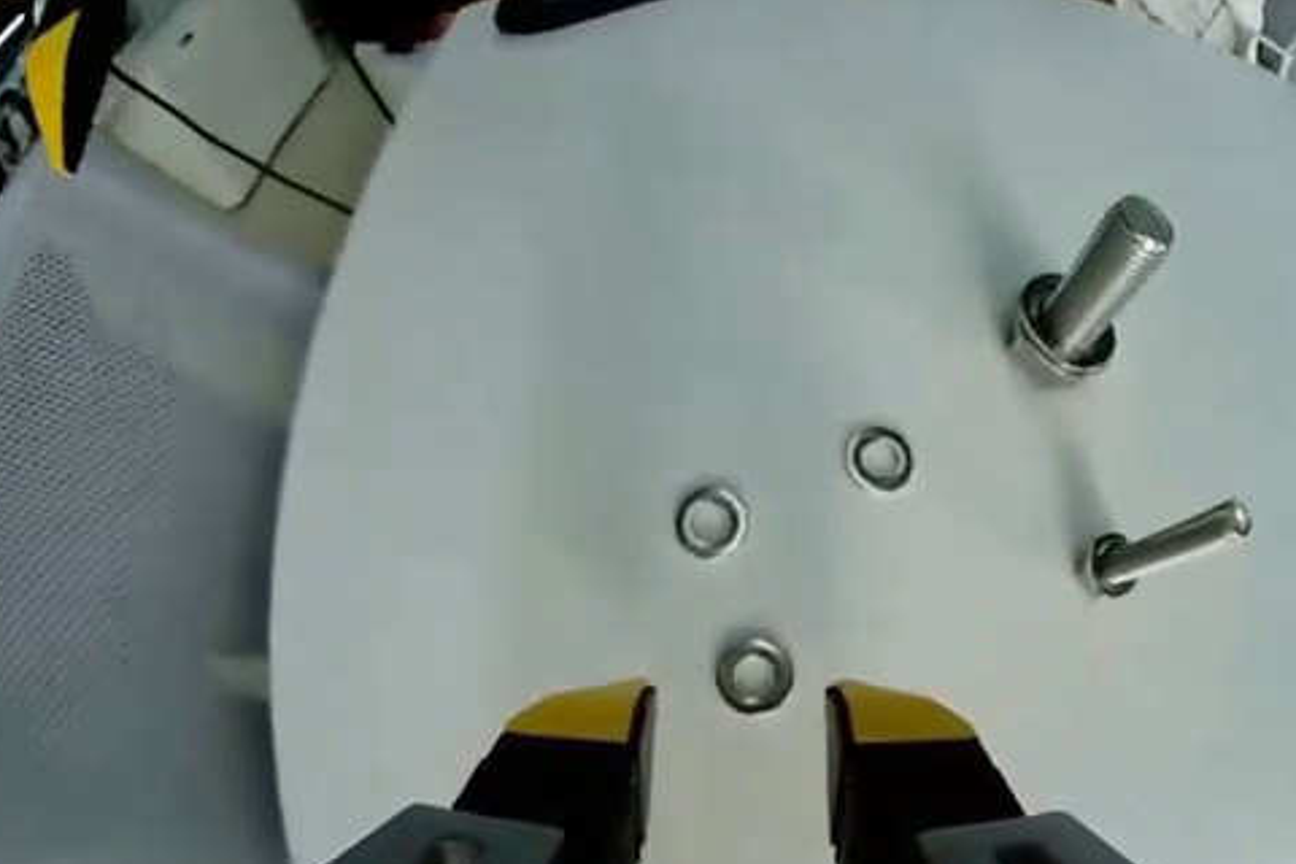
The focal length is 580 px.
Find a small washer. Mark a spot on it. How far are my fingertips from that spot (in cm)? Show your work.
Where the fingertips would meet: at (733, 701), depth ≈ 12.5 cm
Small washer: at (714, 514), depth ≈ 15.3 cm
Forward = object depth - fingertip depth = 15.3 - 12.5 = 2.8 cm
Right of the fingertips ≈ -0.5 cm
Down from the fingertips ≈ -4.2 cm
Straight-line distance = sqrt(forward^2 + right^2 + down^2) = sqrt(2.8^2 + (-0.5)^2 + (-4.2)^2) = 5.1 cm
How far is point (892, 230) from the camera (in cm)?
18.8
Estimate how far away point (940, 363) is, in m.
0.167
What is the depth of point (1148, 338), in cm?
16.8
